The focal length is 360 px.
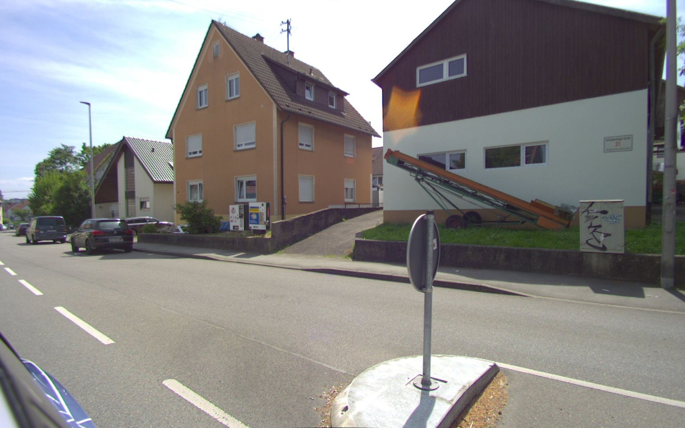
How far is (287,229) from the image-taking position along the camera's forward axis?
13.9m

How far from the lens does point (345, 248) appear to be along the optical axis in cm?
1245

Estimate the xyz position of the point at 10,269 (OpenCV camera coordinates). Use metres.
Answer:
(-10.67, 1.80, 11.63)

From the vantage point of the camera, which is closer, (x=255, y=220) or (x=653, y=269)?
(x=653, y=269)

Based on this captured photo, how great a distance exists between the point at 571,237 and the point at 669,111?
124 inches

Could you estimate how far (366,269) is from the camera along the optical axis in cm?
907

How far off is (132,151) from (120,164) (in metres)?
3.80

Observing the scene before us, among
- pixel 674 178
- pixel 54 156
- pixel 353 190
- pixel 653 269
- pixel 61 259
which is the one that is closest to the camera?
pixel 674 178

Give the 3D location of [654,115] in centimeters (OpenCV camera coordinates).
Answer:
(822, -247, 924)

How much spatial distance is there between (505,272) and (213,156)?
17713 mm

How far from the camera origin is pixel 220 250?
49.7ft

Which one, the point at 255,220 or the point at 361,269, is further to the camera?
the point at 255,220

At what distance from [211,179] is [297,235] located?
372 inches

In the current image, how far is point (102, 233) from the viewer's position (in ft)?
52.7

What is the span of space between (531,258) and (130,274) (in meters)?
10.4

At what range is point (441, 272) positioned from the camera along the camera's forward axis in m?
8.28

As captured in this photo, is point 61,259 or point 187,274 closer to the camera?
point 187,274

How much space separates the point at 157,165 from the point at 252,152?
15580 millimetres

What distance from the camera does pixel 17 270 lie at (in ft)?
37.3

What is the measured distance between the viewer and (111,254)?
53.6 ft

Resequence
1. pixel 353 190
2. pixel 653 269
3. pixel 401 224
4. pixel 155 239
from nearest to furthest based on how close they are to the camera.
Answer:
pixel 653 269 → pixel 401 224 → pixel 155 239 → pixel 353 190

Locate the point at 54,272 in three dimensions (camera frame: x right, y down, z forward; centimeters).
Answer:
(-856, 175, 1076)

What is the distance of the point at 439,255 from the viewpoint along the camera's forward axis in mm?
9099
